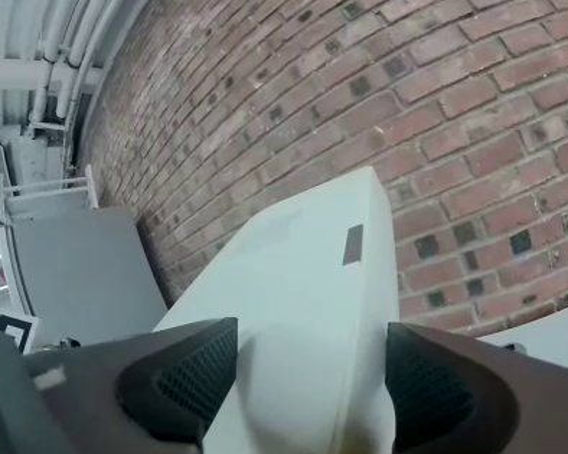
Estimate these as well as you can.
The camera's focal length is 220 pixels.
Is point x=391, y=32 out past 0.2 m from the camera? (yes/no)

yes

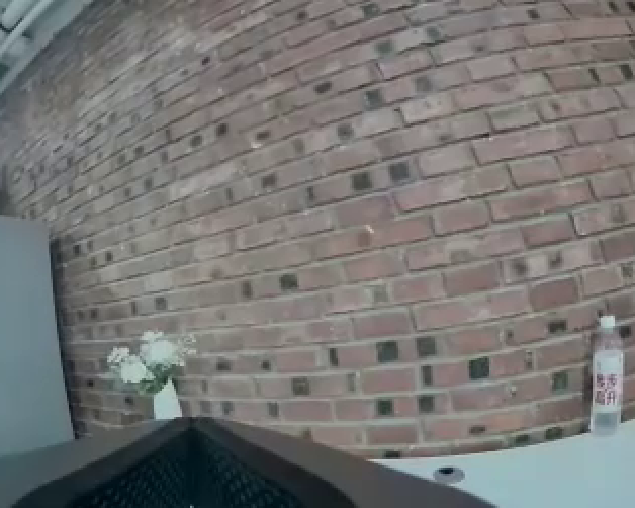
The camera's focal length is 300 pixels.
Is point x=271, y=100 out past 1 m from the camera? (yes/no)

no

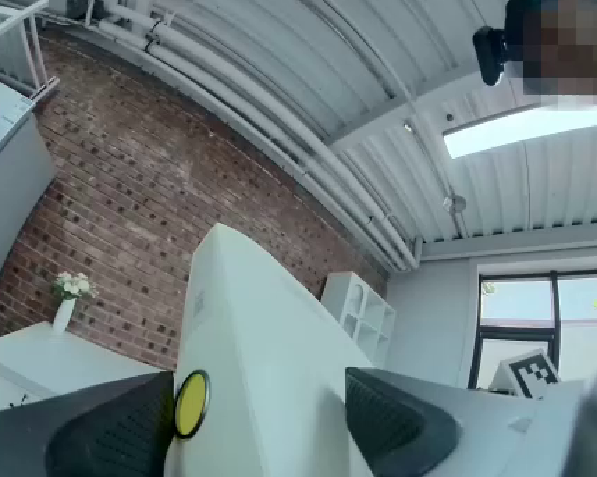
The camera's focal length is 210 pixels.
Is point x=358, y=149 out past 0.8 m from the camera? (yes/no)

yes

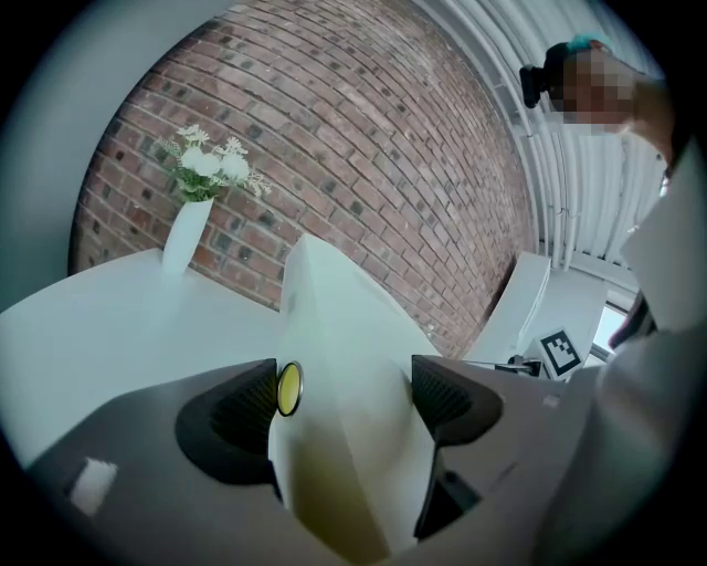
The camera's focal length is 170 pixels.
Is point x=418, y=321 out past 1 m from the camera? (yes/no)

no

